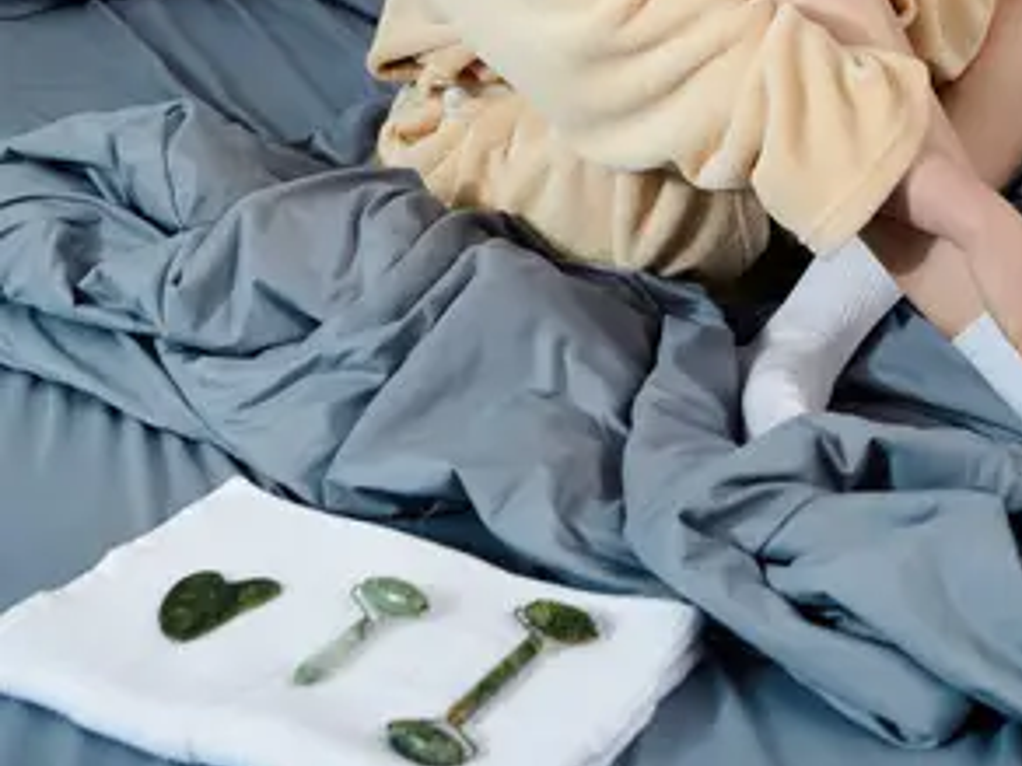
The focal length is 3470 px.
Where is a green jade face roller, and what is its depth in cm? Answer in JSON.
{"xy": [491, 687], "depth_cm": 245.0}
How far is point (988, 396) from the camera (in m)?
2.831
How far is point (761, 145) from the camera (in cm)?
279.3
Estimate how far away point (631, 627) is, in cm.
251.8
